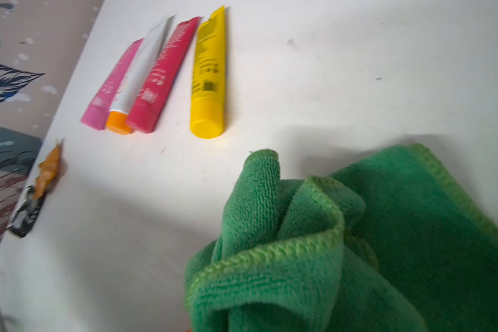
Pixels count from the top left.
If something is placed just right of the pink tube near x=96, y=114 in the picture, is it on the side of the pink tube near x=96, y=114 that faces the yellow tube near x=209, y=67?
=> yes
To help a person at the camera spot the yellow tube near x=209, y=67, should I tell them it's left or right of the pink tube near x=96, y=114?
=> right
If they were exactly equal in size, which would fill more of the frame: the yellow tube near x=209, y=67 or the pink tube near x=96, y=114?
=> the yellow tube
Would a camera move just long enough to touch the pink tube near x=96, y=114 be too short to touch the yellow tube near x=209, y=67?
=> no
